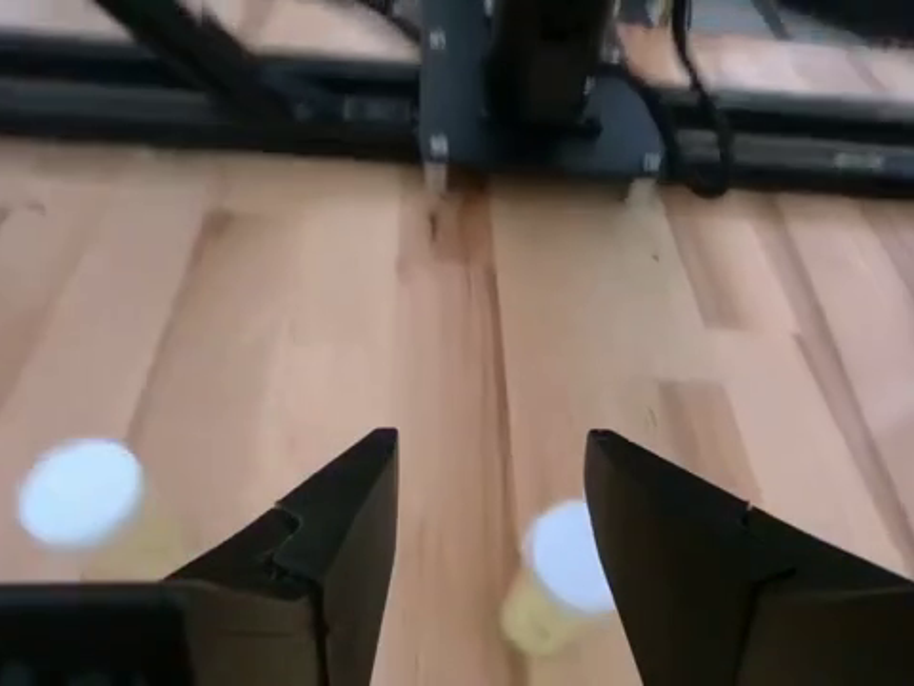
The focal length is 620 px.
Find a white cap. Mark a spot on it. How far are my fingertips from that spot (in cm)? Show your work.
Where the fingertips would meet: at (501, 452), depth ≈ 10.9 cm
White cap: at (84, 484), depth ≈ 15.2 cm
Forward = object depth - fingertip depth = 15.2 - 10.9 = 4.3 cm
Right of the fingertips ≈ -9.9 cm
Down from the fingertips ≈ 1.6 cm
Distance = √(forward² + right² + down²) = √(4.3² + (-9.9)² + 1.6²) = 10.9 cm
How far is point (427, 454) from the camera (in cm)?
23.3
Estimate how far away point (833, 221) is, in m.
0.343
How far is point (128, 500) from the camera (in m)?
0.152
